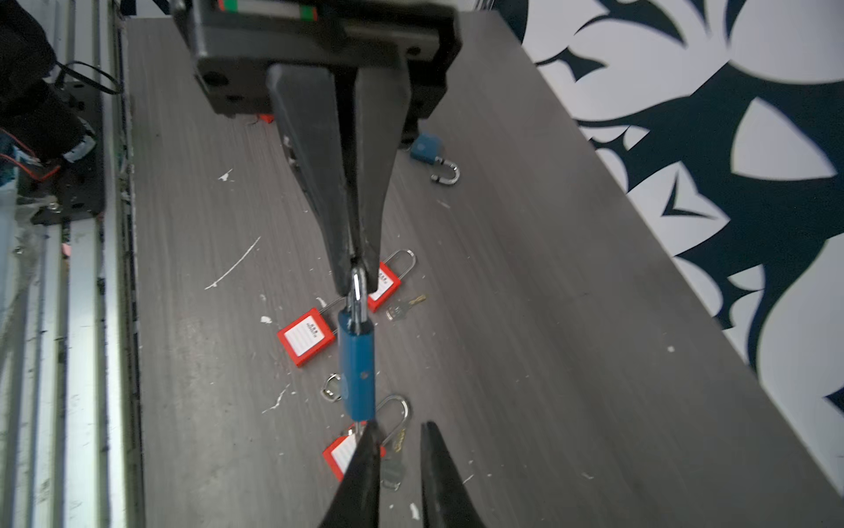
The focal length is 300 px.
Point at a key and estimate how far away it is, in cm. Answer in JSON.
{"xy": [397, 312], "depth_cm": 35.1}
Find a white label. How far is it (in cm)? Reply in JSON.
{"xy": [303, 336], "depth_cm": 30.2}
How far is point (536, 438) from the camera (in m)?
0.322
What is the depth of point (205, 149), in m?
0.395
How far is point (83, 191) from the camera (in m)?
0.333
